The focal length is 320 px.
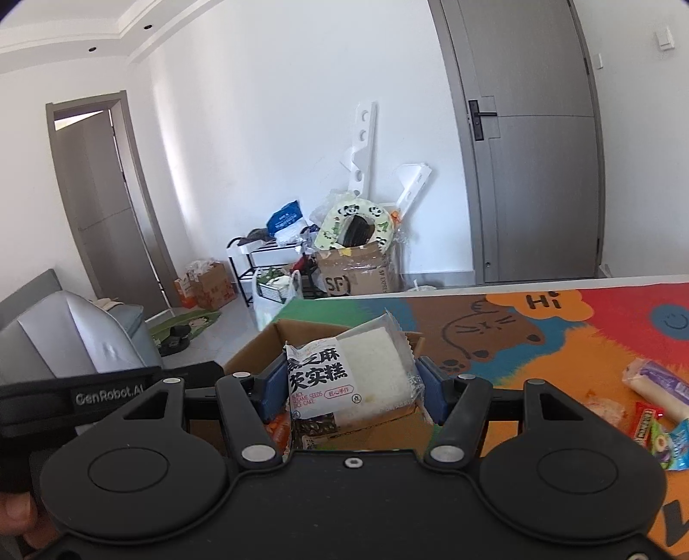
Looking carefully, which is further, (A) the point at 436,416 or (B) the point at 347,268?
(B) the point at 347,268

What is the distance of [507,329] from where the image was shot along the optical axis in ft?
1.256

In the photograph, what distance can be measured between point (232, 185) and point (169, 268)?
0.986m

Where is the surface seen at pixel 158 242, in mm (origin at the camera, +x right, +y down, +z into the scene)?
(-1652, -358, 2363)

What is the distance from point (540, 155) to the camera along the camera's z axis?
1475mm

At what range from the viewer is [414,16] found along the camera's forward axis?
1.308m

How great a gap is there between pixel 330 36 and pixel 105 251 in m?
2.289

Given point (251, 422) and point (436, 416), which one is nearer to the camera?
point (251, 422)

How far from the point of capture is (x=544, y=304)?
0.408 meters

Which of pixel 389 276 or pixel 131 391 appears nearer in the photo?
pixel 131 391

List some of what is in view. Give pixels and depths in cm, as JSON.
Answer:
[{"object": "box", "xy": [259, 345], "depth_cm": 29.0}, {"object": "white rice cake packet", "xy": [351, 373], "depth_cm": 12.3}, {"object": "mat", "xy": [560, 345], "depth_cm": 32.7}]

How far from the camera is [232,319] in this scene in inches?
86.82

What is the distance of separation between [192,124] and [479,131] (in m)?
2.006

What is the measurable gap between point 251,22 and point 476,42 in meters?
1.431

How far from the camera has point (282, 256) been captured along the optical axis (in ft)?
6.963

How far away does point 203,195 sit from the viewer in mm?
2265

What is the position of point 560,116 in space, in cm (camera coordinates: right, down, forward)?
(114.3, -93.0, 132.7)

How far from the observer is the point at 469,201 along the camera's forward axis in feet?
5.668
